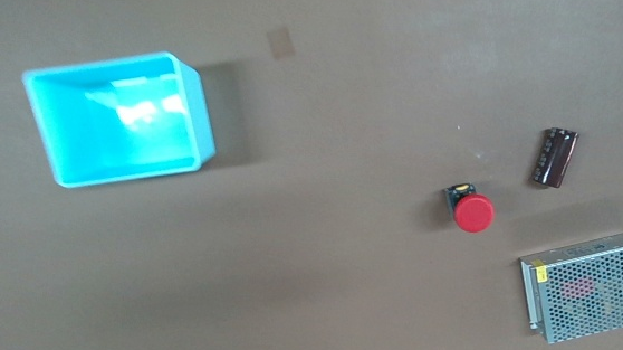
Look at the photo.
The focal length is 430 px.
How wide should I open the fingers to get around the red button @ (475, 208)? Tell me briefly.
Looks like 39 mm.
